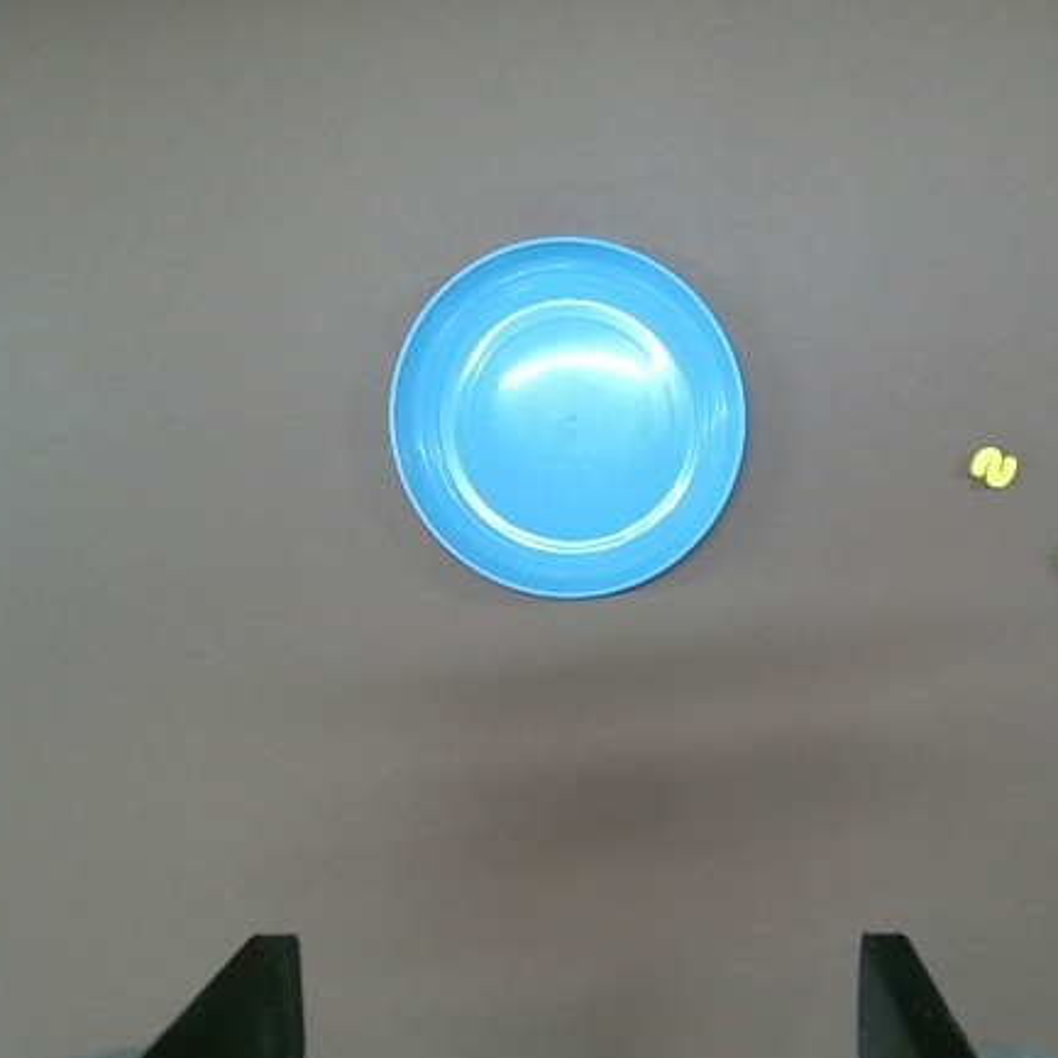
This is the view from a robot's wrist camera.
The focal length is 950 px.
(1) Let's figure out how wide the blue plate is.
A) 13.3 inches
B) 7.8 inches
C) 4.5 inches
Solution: B
